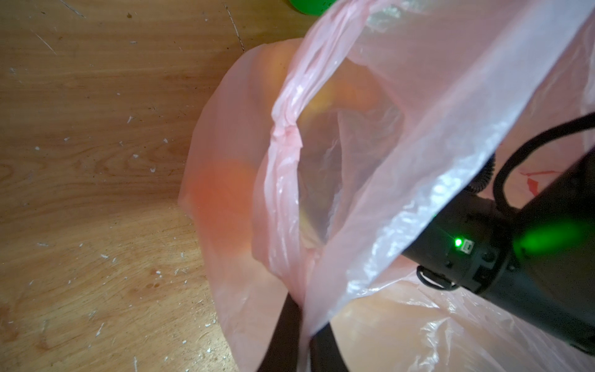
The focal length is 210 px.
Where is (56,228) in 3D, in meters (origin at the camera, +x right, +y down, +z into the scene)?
(-0.194, 0.037, 0.165)

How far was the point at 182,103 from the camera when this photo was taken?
0.681 feet

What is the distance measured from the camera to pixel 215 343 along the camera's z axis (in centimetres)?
19.5

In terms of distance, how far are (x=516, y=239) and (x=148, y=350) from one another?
0.888 feet

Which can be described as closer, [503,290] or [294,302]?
[294,302]

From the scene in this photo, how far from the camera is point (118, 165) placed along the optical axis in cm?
18.3

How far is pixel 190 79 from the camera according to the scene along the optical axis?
0.213m

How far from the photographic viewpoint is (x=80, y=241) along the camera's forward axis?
16.9cm

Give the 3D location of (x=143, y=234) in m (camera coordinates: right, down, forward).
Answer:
(-0.141, 0.046, 0.184)

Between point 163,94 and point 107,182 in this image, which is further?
point 163,94

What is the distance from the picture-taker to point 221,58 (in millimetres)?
227

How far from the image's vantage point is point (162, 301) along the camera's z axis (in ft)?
0.604

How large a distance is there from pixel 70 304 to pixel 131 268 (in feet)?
0.140

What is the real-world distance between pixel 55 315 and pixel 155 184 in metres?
0.111

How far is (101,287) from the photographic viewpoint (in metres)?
0.170

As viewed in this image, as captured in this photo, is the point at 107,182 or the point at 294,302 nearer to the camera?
the point at 294,302

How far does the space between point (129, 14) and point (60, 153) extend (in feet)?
0.442

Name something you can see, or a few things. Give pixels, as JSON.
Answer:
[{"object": "loop handle", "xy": [283, 193]}]
